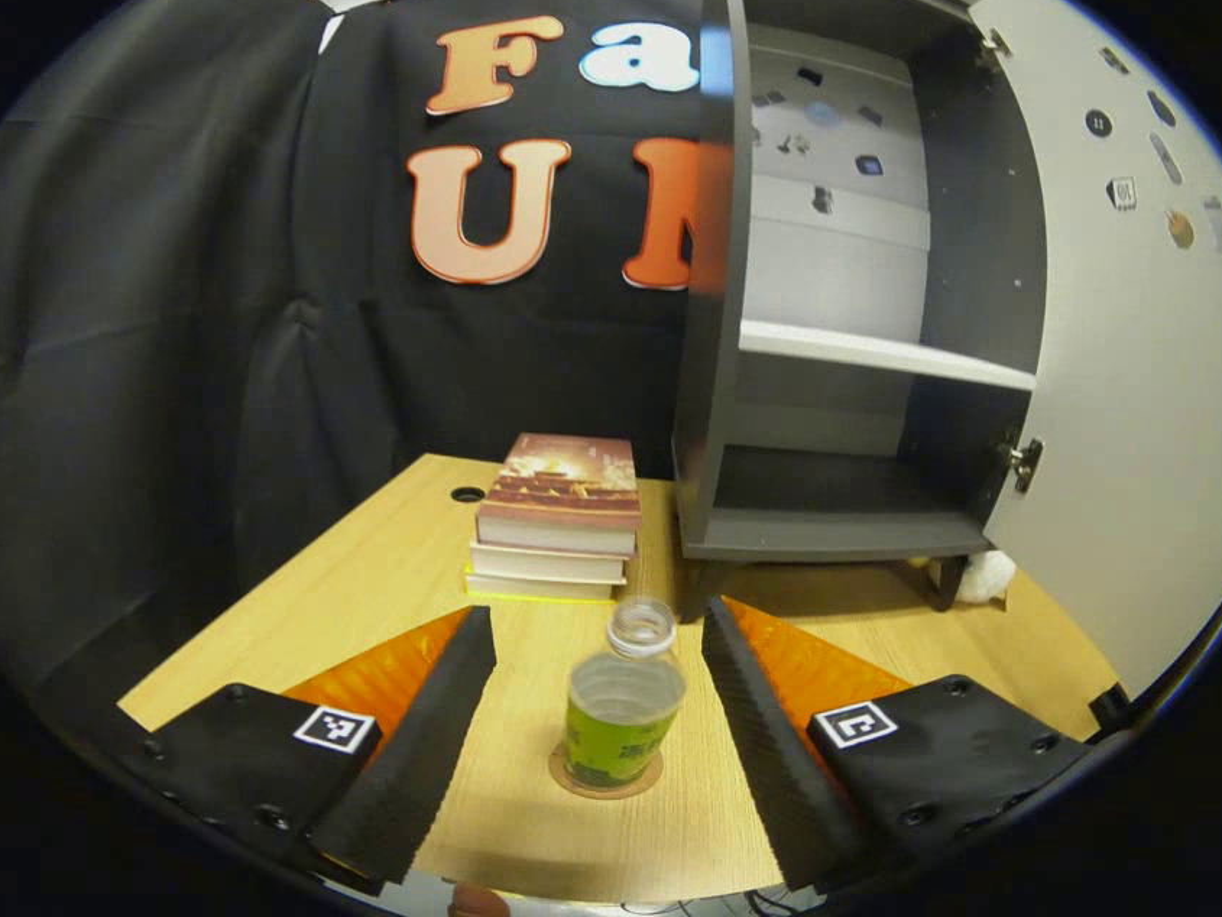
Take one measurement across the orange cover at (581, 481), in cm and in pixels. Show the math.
Physical size ≈ 17.7 cm
Opposite edges: (497, 475), (637, 486)
Size in pixels = √((637 - 497)² + (486 - 475)²) = 140 px
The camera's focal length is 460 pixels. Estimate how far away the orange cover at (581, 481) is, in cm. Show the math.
Distance = focal length · physical size / size in pixels = 460 · 17.7 / 140 = 58.2 cm
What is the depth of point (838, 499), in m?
0.505
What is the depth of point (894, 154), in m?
0.529
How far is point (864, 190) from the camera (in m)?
0.558
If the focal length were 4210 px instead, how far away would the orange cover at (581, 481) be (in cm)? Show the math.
Distance = focal length · physical size / size in pixels = 4210 · 17.7 / 140 = 532.3 cm
